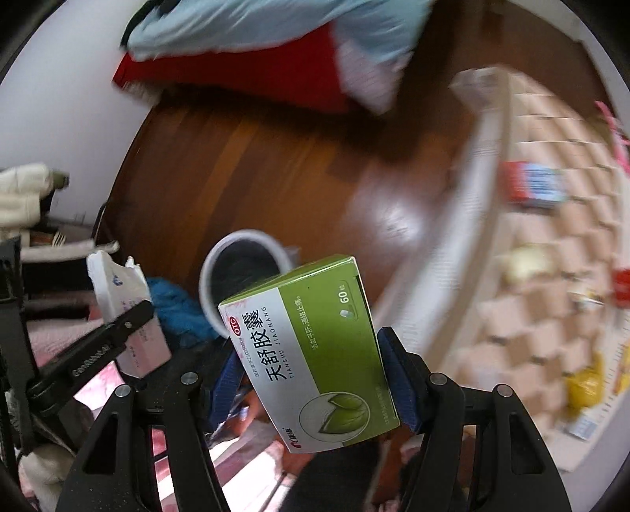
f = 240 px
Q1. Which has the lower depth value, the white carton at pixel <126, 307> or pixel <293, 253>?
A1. The white carton at pixel <126, 307>

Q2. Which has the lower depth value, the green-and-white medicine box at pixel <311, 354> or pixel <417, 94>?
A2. The green-and-white medicine box at pixel <311, 354>

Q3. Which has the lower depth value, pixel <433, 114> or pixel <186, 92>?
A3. Pixel <433, 114>

